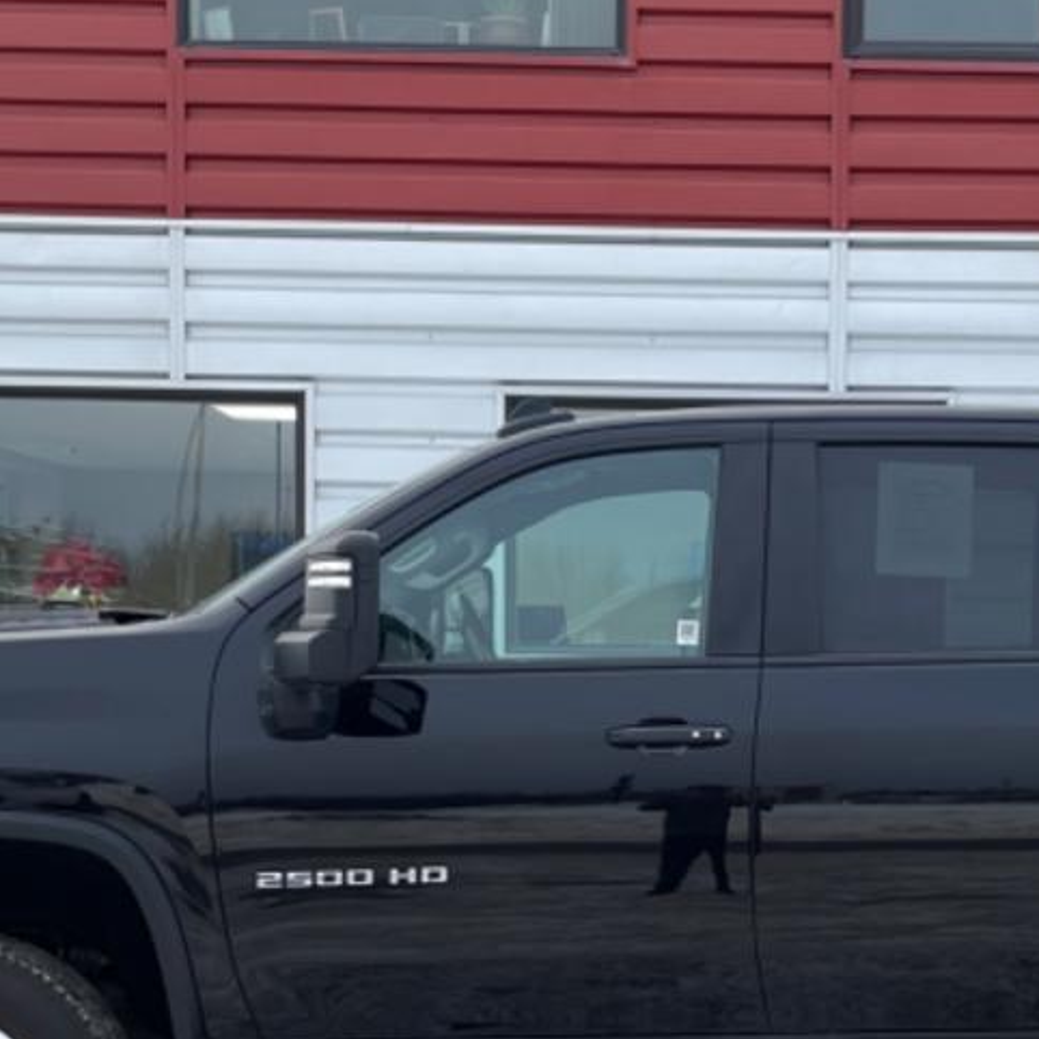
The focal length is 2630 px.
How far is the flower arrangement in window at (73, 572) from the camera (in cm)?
1071.9
